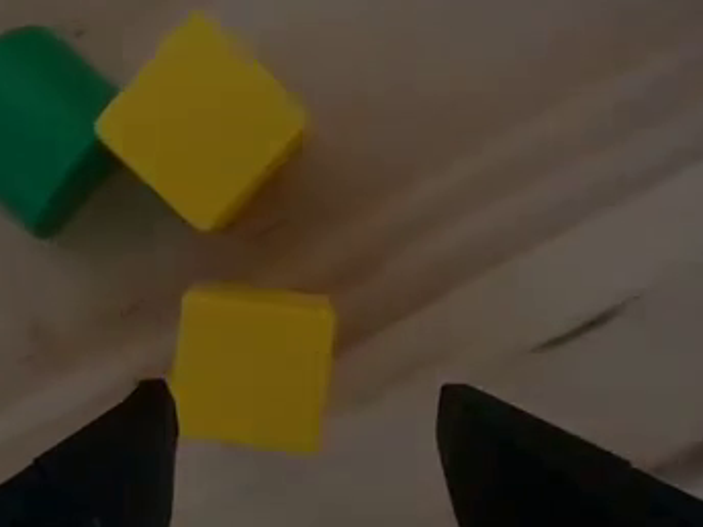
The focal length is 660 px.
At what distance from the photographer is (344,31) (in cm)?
14.2

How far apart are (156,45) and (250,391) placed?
0.252 ft

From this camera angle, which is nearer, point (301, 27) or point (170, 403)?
point (170, 403)

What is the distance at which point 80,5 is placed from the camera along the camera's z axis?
5.40 inches

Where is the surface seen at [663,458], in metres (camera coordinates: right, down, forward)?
(0.069, 0.044, 0.157)

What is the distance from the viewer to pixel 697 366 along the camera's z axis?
6.13 inches

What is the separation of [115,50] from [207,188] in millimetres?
50

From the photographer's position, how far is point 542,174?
14.9cm

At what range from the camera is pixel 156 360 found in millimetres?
145

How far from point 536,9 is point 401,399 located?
0.09m

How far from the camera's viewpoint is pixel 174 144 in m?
0.11

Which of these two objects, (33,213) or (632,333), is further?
(632,333)

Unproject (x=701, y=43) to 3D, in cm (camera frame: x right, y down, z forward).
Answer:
(7.1, -4.5, 14.9)

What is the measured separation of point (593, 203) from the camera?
0.493 ft

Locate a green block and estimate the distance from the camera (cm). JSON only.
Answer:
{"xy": [19, 125], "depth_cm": 11.6}

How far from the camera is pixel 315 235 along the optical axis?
0.478 ft

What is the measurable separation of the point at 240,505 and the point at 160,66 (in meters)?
0.10

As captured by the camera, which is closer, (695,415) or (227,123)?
(227,123)
